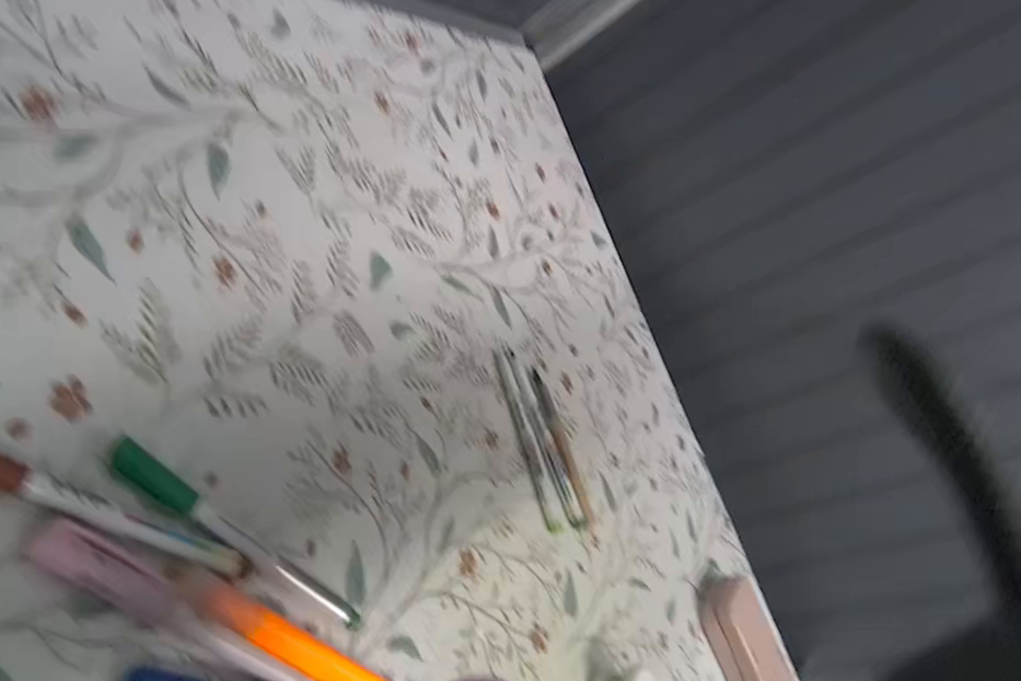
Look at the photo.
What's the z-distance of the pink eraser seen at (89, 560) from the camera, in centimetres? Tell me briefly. 28.0 cm or so.
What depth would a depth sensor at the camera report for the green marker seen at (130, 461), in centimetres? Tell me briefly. Somewhere near 30.8 cm.
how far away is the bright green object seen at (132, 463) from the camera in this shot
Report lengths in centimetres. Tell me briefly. Depth: 30.8 cm.
